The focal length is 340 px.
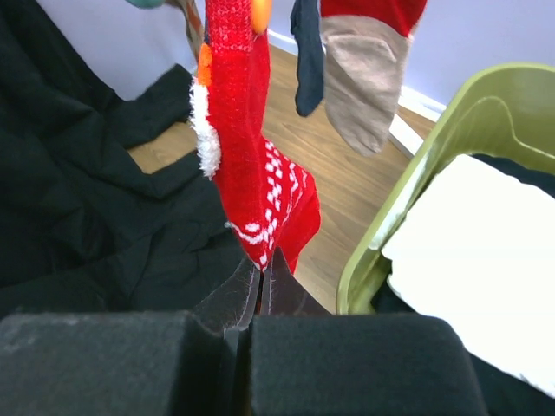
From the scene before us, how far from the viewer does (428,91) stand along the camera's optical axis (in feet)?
1.872

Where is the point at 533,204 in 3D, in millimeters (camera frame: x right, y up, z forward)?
(297, 7, 393)

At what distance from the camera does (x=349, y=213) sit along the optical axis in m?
0.495

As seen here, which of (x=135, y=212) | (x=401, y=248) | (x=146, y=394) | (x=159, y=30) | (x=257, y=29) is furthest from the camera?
(x=159, y=30)

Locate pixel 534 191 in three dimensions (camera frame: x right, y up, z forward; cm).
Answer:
(30.2, 2.1, 39.9)

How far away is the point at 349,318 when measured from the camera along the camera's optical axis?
3.4 cm

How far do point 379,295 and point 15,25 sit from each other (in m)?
0.557

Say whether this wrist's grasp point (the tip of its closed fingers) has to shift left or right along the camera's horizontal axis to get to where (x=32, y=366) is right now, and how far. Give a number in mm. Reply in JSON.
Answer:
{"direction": "left", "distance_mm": 17}

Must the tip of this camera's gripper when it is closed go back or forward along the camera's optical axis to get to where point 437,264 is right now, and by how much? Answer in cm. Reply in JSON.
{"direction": "forward", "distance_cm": 23.1}

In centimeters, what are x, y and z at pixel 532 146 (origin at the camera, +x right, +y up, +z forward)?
(32.9, 8.2, 43.8)

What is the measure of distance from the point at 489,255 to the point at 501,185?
96 mm

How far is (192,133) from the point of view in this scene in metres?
0.590

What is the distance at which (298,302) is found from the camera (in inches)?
3.35

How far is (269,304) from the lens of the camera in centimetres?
8.5

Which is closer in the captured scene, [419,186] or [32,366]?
[32,366]

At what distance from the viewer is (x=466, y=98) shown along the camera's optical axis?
14.72 inches

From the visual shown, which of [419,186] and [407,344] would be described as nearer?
[407,344]

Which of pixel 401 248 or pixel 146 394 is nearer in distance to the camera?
pixel 146 394

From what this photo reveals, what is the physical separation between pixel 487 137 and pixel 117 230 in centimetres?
52.8

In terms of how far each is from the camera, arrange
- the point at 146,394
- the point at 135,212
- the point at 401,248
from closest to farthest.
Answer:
the point at 146,394 → the point at 401,248 → the point at 135,212

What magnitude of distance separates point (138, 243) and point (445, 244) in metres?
0.390

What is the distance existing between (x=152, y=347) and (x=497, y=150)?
21.15 inches

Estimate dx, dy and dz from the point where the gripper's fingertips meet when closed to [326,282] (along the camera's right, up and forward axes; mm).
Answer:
(68, -77, 306)

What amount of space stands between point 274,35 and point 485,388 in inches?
26.38

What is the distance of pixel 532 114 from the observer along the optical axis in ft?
1.329

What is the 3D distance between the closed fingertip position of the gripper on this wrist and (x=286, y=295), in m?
0.059

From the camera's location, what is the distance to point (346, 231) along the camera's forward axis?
0.483m
